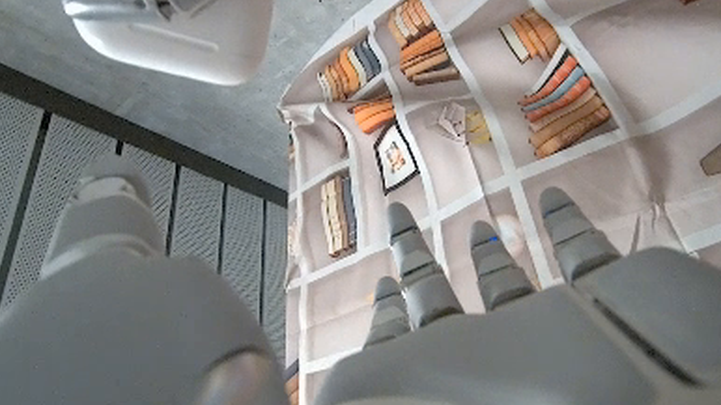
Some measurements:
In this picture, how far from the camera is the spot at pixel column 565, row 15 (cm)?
About 62.4 cm.

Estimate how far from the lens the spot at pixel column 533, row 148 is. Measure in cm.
57.9 cm or so.

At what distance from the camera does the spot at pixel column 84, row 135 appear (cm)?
About 127.9 cm.

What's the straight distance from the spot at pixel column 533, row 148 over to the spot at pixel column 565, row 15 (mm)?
It's about 208 mm.

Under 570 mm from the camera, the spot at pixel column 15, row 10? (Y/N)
N

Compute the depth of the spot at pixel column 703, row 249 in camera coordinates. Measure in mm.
436 mm.

